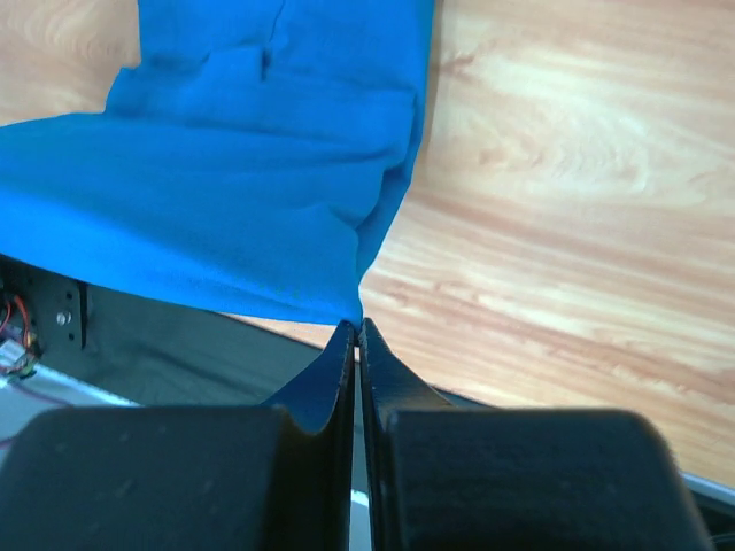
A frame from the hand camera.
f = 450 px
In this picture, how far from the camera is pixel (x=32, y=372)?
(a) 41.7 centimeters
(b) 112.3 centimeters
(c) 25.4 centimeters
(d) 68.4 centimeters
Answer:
a
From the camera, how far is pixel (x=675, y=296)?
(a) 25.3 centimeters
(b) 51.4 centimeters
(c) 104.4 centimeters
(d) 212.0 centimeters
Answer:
a
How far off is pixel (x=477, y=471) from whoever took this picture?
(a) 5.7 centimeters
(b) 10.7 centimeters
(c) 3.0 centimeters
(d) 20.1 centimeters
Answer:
c
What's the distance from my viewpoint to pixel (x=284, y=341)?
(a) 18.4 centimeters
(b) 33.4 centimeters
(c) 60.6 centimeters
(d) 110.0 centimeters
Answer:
b
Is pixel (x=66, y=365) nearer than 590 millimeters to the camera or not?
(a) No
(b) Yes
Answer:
b
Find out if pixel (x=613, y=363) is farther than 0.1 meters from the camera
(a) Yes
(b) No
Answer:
a
